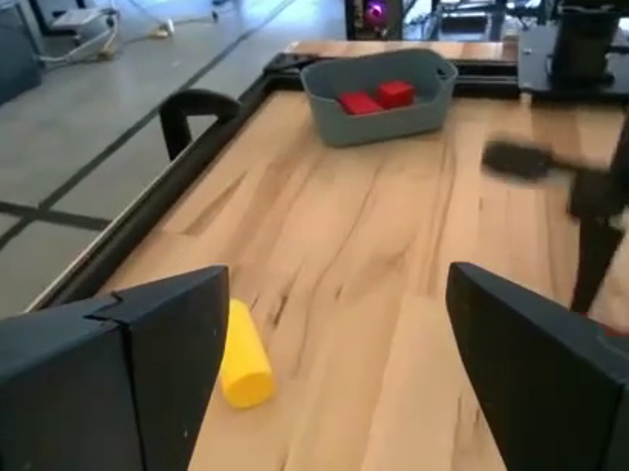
Q: lateral offset of the yellow block from the end effector's fingertips.
A. 0.037m left B. 0.037m right
-> A
Is the gripper going to be short of the yellow block even after moving 0.062m in the direction it points?
A. Yes B. No
-> A
What is the up/down distance the TCP must travel in the tool frame to align with the yellow block?
A. 0.132m up B. 0.132m down
-> B
